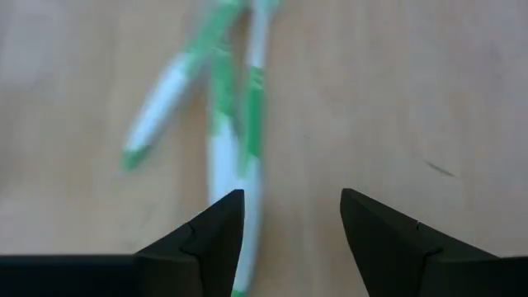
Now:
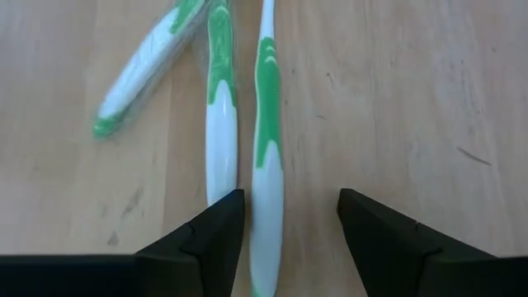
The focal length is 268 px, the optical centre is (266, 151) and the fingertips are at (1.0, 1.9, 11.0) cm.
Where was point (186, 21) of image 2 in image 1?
[199, 65]
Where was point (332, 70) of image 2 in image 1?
[316, 95]
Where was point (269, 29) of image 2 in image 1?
[258, 60]
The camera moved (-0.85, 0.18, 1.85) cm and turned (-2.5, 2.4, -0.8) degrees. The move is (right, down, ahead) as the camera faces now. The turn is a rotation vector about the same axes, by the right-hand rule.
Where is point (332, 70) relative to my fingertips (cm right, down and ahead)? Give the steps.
Match in image 1: (316, 95)
Lens distortion: small
Corrected for the turn = (316, 95) rotated by (2.5, -2.4, 0.8) degrees = (306, 84)
Parallax in x = 306 - 332 = -26 px
Pixels from centre = 306 - 266 = 40 px
Depth = (focal length × move right - pixels from centre × move ahead) / parallax = (268 × (-0.85) - 40 × 1.85) / (-26) = (-227.8 - 74) / (-26) = -301.8 / (-26) = 11.6 cm
Right of the camera = (x - centre x) × depth / focal length = (332 - 266) × 11.6 / 268 = 2.9 cm
Down from the camera = (y - centre y) × depth / focal length = (70 - 151) × 11.6 / 268 = -3.5 cm
Offset = (right, down, depth) - fingertips = (2.9, -3.5, 11.6) - (1.0, 1.9, 11.0) = (1.9, -5.4, 0.6) cm
Between the fingers? no
